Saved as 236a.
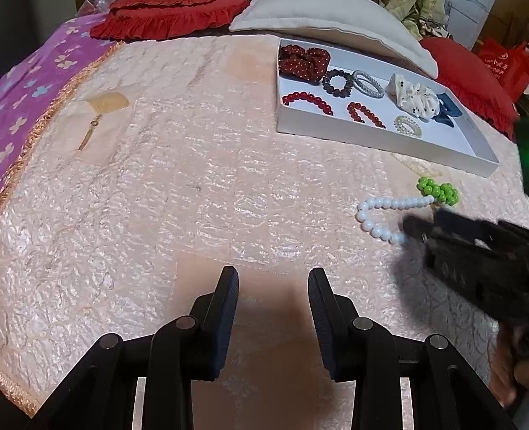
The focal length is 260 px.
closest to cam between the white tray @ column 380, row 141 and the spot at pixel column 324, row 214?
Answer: The spot at pixel column 324, row 214
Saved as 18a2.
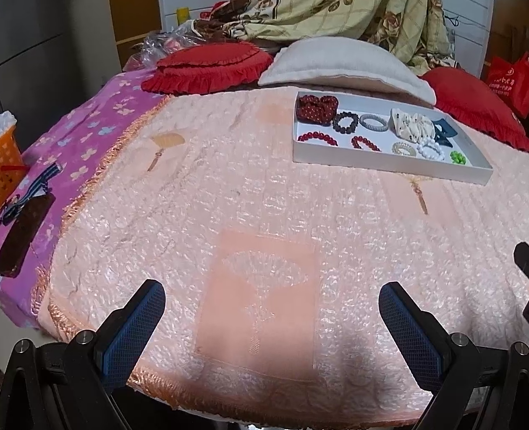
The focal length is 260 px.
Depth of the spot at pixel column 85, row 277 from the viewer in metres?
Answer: Roughly 0.221 m
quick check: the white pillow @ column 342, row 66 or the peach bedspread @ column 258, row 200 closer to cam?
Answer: The peach bedspread
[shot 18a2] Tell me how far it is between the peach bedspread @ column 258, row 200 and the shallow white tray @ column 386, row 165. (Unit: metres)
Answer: Roughly 0.186 m
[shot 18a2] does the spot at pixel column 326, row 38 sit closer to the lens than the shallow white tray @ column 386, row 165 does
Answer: No
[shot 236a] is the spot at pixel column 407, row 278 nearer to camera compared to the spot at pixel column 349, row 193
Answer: Yes
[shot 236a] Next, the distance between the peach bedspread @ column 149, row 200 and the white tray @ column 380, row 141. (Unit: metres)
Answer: Roughly 0.236 m
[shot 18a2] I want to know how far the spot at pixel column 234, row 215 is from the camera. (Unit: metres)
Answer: Roughly 0.279 m
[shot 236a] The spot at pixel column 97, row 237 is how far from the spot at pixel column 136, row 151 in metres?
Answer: Roughly 0.092 m
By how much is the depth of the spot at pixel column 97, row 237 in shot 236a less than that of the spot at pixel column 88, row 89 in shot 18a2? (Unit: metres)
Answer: 1.166 m
